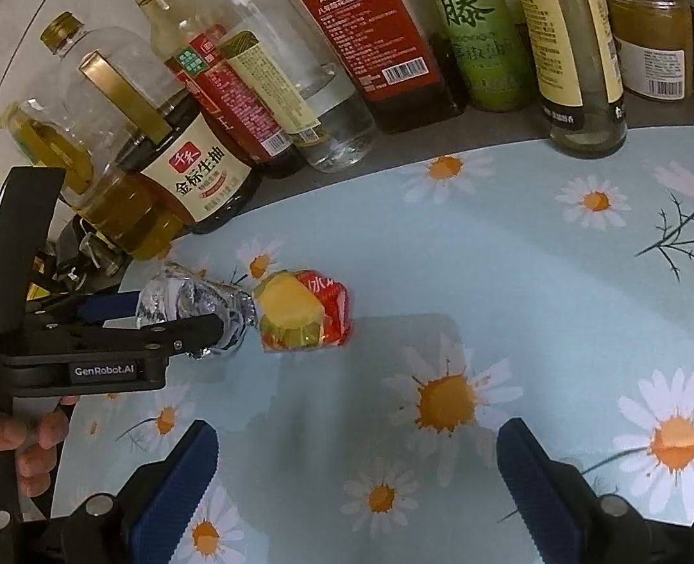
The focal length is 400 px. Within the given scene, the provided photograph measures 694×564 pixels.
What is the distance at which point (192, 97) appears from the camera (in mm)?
298

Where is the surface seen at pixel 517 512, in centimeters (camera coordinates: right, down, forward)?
(6.7, 8.9, 12.5)

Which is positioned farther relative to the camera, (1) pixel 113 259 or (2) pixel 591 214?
(1) pixel 113 259

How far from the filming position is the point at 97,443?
0.950 ft

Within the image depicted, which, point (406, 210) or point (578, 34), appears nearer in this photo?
point (578, 34)

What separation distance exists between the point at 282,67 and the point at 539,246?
19.1cm

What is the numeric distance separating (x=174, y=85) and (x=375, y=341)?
0.293 meters

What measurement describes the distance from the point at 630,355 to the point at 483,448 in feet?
0.250

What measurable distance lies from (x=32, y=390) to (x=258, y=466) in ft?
0.415

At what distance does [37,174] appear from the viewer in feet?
0.428

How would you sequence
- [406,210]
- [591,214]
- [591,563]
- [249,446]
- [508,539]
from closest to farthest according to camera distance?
1. [591,563]
2. [508,539]
3. [591,214]
4. [249,446]
5. [406,210]

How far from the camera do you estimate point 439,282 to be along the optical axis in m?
0.205

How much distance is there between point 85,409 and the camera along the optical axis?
329 mm

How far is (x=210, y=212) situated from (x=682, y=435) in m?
0.372

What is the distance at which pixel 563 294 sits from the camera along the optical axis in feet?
0.542

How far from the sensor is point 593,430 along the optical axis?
127mm

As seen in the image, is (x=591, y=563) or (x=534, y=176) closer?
(x=591, y=563)

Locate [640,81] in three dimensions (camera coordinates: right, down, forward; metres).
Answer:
(0.197, -0.145, 0.188)

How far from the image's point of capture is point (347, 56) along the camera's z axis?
245mm

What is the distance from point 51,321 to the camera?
166 millimetres

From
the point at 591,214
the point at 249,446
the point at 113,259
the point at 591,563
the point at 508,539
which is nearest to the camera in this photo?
the point at 591,563

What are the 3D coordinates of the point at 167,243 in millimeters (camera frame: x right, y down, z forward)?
(-199, -46, 405)

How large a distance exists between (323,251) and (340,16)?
0.163 m
